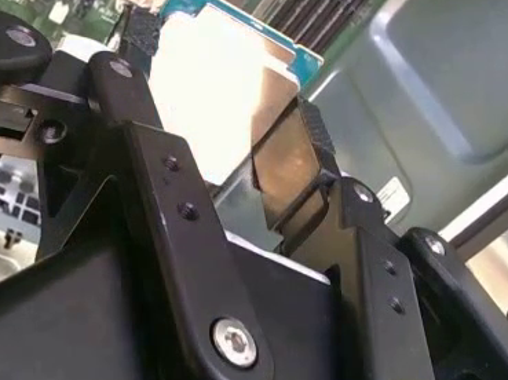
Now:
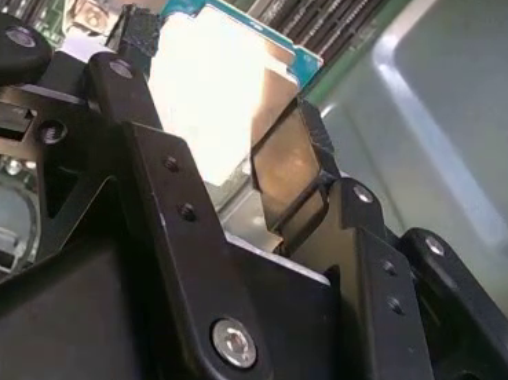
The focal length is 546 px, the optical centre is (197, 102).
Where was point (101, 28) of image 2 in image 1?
[148, 5]
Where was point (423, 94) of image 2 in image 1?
[410, 56]
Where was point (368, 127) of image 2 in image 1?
[366, 85]
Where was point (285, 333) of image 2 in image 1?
on the gripper
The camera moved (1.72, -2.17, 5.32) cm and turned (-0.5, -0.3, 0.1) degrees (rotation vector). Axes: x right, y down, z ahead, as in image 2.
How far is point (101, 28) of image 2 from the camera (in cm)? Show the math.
Match in image 1: (148, 5)
Lens distortion: small
Corrected for the turn = (148, 5) rotated by (0.5, 0.3, -0.1) degrees = (151, 0)
Shift in x = 151 - 101 = 50 px
Pixels from centre = 151 - 197 = -46 px
Depth = (focal length × move right - pixels from centre × move ahead) / shift = (546 × 1.72 - (-46) × 5.32) / 50 = (939.12 - (-244.72)) / 50 = 1183.84 / 50 = 23.7 cm
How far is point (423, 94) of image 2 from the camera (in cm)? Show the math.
Match in image 1: (410, 56)
Lens distortion: small
Corrected for the turn = (410, 56) rotated by (0.5, 0.3, -0.1) degrees = (413, 51)
Shift in y = 51 - 94 = -43 px
Pixels from centre = 51 - 102 = -51 px
Depth = (focal length × move down - pixels from centre × move ahead) / shift = (546 × (-2.17) - (-51) × 5.32) / (-43) = (-1184.82 - (-271.32)) / (-43) = -913.5 / (-43) = 21.2 cm
